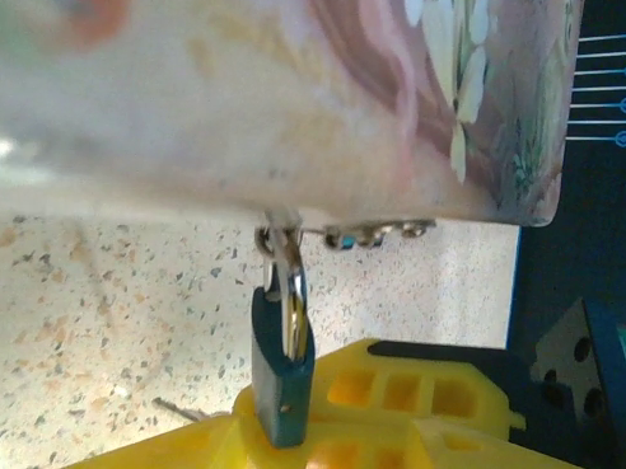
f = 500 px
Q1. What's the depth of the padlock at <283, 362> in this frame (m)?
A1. About 0.096 m from the camera.

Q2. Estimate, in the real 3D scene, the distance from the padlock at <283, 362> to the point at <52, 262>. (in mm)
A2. Straight line: 58 mm.

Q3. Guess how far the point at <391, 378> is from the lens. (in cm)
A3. Maybe 11.7 cm.

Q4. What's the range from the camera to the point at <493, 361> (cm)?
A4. About 11.7 cm.

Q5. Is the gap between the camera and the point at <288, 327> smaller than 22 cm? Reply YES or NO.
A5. YES.

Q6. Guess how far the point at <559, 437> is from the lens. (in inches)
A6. I'd say 4.0 in.

